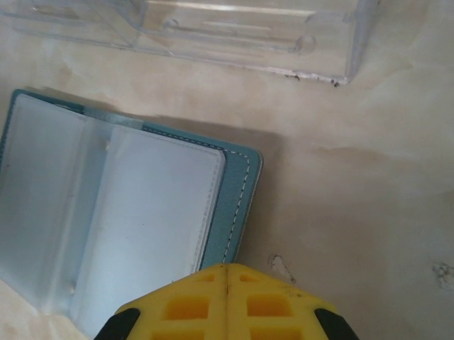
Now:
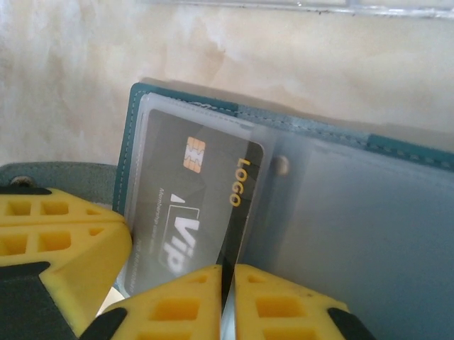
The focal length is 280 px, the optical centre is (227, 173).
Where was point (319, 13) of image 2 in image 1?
[120, 49]
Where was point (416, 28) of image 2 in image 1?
[160, 61]
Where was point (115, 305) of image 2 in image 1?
on the gripper
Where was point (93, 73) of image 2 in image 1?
out of view
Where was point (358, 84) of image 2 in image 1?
[138, 90]
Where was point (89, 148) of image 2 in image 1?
out of view
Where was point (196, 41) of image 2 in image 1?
[55, 62]
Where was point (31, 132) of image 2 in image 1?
out of view
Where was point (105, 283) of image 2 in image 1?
out of view
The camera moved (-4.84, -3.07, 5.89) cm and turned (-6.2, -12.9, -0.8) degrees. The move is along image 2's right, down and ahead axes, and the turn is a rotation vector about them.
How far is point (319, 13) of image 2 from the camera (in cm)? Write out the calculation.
Match in image 1: (120, 49)
Lens distortion: small
Corrected for the turn = (120, 49) rotated by (6.2, 12.9, 0.8) degrees = (186, 18)
Shift in x = 186 − 319 = -133 px
Pixels from centre = 186 − 227 = -41 px
Depth = (focal length × move right − pixels from centre × move ahead) ÷ shift = (280 × (-4.84) − (-41) × 5.89) ÷ (-133) = (-1355.2 − (-241.49)) ÷ (-133) = -1113.71 ÷ (-133) = 8.4 cm
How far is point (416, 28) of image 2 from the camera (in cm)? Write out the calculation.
Match in image 1: (160, 61)
Lens distortion: small
Corrected for the turn = (160, 61) rotated by (6.2, 12.9, 0.8) degrees = (224, 27)
Shift in x = 224 − 416 = -192 px
Pixels from centre = 224 − 227 = -3 px
Depth = (focal length × move right − pixels from centre × move ahead) ÷ shift = (280 × (-4.84) − (-3) × 5.89) ÷ (-192) = (-1355.2 − (-17.67)) ÷ (-192) = -1337.53 ÷ (-192) = 7.0 cm
